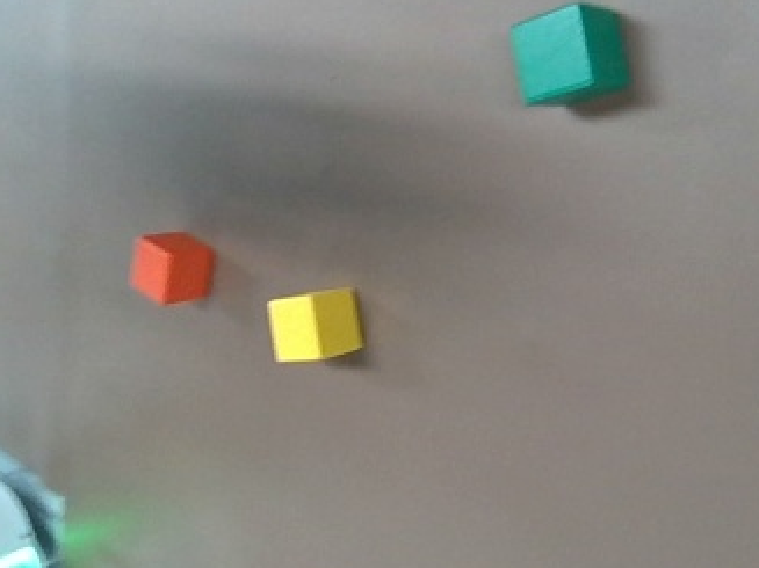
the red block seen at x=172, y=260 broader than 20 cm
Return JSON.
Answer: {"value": false}
